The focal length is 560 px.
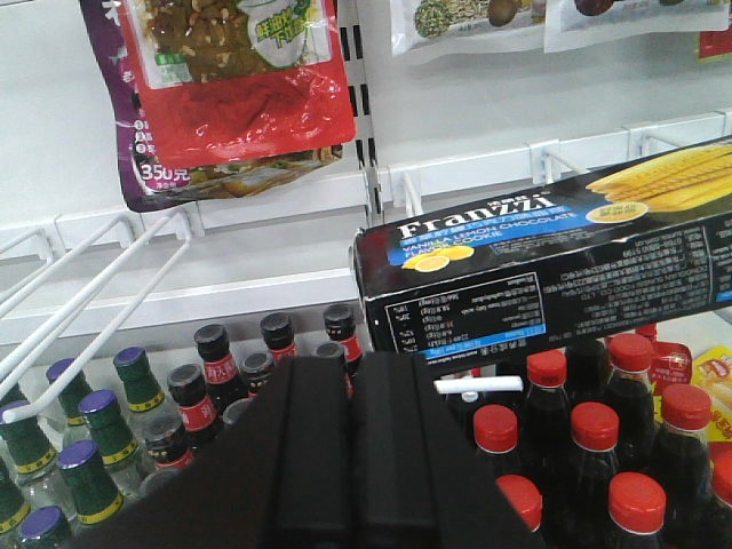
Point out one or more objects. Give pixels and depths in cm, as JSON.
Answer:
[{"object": "bottle caps", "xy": [596, 427], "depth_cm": 38.9}, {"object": "red pouch", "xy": [247, 108], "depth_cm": 40.1}]

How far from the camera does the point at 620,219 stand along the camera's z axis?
0.211 m

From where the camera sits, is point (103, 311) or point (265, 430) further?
point (103, 311)

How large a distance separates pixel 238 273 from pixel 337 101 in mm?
233

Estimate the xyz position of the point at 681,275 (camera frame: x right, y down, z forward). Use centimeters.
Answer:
(11.3, 0.8, 19.9)

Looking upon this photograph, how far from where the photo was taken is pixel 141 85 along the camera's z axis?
0.393 meters

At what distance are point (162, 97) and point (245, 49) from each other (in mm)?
68

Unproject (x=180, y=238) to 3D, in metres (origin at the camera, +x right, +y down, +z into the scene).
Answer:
(-0.161, -0.012, 0.519)

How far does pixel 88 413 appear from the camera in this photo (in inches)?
19.26

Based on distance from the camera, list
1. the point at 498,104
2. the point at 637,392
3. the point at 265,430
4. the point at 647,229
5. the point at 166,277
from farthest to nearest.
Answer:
the point at 166,277 > the point at 498,104 > the point at 637,392 > the point at 647,229 > the point at 265,430

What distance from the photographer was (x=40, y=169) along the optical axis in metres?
0.512

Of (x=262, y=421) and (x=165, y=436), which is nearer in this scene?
(x=262, y=421)

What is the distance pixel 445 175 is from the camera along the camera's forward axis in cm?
50.8

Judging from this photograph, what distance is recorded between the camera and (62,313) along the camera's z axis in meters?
0.305

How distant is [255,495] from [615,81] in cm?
53.3

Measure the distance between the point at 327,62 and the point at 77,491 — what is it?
37.6 cm

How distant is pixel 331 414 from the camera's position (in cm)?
9.2

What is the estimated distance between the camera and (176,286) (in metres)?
0.570
